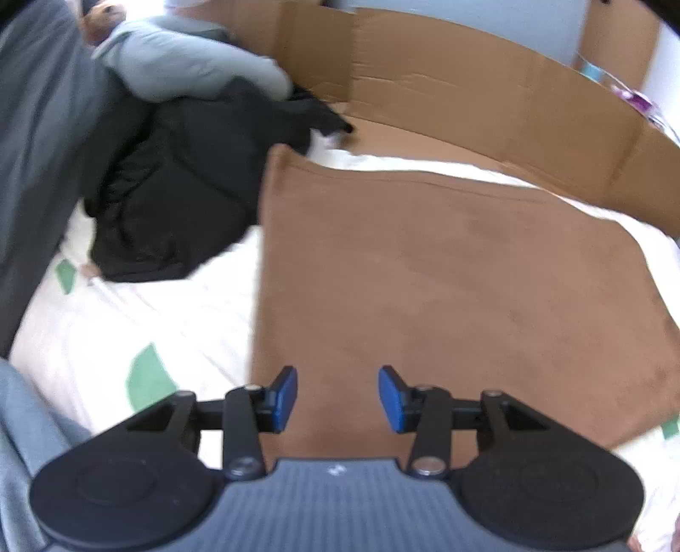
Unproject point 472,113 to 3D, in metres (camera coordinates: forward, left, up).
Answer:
(0.454, -0.238, 0.317)

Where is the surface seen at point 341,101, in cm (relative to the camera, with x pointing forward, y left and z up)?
(51.8, -0.8, 36.2)

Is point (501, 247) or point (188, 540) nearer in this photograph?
point (188, 540)

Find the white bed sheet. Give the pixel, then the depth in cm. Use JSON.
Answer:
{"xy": [161, 305], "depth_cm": 25.5}

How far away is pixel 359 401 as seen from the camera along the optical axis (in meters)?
0.223

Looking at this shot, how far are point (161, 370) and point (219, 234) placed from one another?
0.137m

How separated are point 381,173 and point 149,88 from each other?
0.994 feet

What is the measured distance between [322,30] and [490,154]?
380mm

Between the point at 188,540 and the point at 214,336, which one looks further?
the point at 214,336

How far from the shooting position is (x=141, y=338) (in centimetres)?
23.6

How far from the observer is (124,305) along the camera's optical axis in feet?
0.821

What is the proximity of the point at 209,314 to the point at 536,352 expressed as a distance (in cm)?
30.3

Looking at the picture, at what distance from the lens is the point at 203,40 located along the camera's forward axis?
0.832ft

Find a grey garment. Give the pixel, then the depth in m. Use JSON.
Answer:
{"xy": [187, 63], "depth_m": 0.253}

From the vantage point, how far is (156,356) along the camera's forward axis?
0.229 metres

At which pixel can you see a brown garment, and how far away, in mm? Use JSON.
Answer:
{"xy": [446, 288], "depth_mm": 279}

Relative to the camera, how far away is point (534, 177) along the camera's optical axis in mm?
474

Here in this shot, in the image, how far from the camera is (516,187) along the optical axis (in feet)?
1.209

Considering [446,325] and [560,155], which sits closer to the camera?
[446,325]

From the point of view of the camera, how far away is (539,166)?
47.1 centimetres
